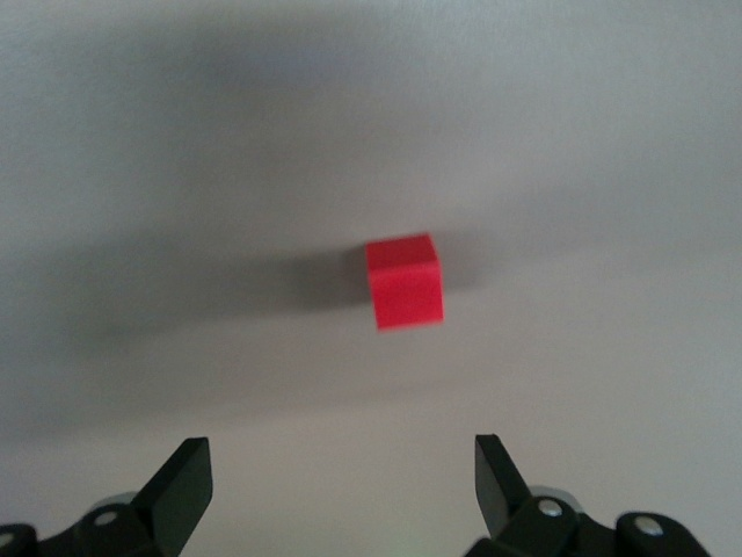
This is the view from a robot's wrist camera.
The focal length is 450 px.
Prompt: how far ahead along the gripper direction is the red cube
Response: 6.4 cm

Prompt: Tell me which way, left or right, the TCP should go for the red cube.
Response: Right

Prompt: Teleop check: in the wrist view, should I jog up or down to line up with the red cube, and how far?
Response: Up by 5.3 cm

